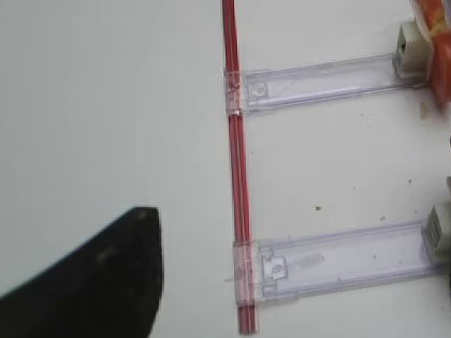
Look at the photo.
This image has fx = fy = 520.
Q1. The red strip on the left side of the tool? Yes or no?
A1. Yes.

Q2. How far are you from the tomato slice near 444,79? Measure from the fingertips.
A2. Approximately 24.8 cm.

Q3. Determine the axial distance between the fingertips and the red strip.
A3. Approximately 26.0 cm.

